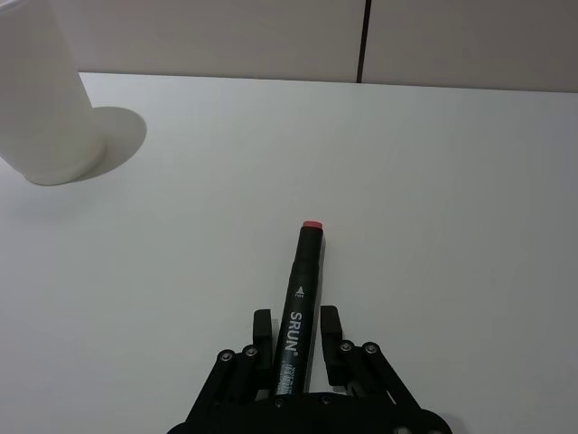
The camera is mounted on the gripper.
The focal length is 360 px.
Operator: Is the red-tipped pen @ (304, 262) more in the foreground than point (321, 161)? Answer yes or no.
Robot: Yes.
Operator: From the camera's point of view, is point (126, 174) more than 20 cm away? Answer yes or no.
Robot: Yes.
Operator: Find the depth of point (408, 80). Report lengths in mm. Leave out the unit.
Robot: 322
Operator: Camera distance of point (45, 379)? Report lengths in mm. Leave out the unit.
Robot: 183
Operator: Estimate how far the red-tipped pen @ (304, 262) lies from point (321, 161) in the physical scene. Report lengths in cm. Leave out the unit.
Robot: 9.6
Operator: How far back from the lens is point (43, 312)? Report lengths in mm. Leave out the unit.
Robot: 207
